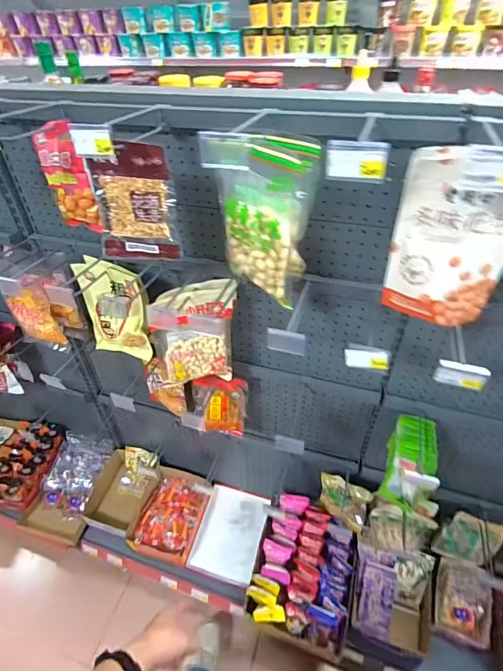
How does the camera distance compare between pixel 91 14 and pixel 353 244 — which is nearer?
pixel 353 244

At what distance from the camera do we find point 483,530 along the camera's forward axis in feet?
3.334

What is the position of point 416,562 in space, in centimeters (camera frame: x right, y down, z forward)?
(51.4, 70.0, 125.5)

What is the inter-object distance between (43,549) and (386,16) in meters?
2.536

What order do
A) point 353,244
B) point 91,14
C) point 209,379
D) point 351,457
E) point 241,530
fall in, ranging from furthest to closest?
point 91,14, point 241,530, point 351,457, point 209,379, point 353,244

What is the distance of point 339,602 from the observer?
1.157 m

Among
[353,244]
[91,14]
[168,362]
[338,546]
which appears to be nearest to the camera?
[353,244]

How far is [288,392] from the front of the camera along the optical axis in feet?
3.409

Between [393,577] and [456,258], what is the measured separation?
3.764 ft

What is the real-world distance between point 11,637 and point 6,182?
164.8 cm

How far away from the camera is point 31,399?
1.552 metres

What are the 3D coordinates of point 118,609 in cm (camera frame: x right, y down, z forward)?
(-47.6, 96.6, 143.1)

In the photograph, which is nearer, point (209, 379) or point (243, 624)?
point (209, 379)

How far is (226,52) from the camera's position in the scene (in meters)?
1.746

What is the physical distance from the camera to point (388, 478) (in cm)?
88.9

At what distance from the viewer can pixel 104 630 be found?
1.415 metres

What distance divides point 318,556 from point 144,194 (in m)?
1.234

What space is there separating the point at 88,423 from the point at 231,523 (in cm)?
68.8

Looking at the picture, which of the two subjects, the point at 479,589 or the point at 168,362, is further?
the point at 479,589

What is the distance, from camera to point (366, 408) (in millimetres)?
997

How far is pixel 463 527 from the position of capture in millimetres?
1107

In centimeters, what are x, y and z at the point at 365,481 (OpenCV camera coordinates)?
(32.5, 41.1, 113.2)

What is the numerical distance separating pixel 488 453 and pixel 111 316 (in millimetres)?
956
